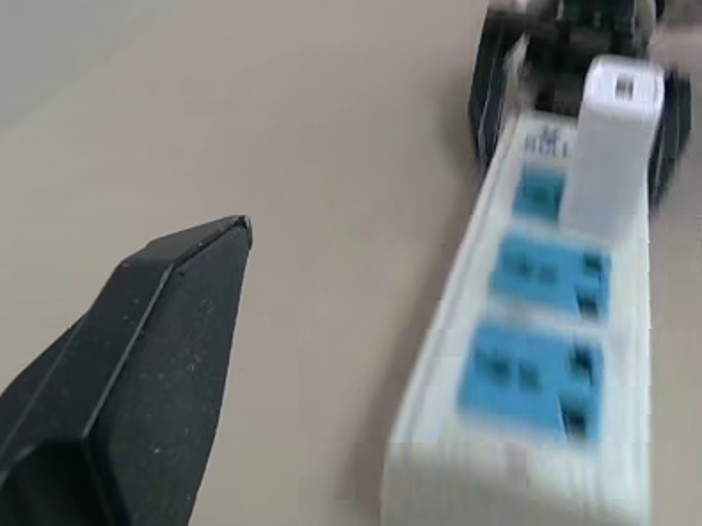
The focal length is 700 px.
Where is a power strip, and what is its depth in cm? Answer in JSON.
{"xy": [516, 462], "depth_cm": 16.1}
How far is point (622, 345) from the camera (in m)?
0.192
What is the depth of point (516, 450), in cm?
16.3
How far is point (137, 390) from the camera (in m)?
0.066
